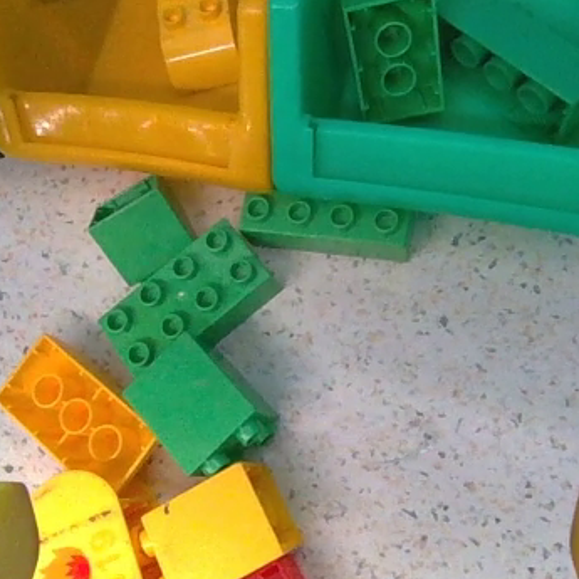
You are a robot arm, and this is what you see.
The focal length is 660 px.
Input: Which of the yellow lego at (229, 526) or the green brick at (277, 222) leaves more empty space between itself and the bottom of the image?
Output: the green brick
Input: To tow the yellow brick at (195, 5) toward the nearer side edge of the picture, do you pull it right?
Output: no
